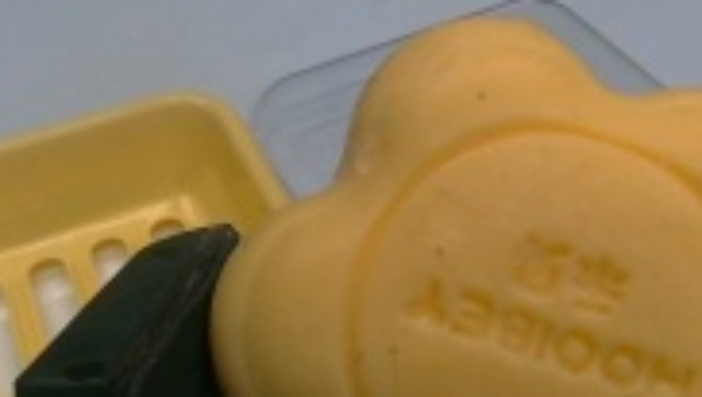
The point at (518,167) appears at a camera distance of 0.08 metres.
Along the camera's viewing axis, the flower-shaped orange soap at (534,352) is 0.07 metres out.
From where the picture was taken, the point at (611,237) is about 0.07 metres away.
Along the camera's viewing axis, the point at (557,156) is 0.07 metres out.
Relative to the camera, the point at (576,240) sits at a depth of 0.07 metres.
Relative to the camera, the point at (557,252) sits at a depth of 0.07 metres.
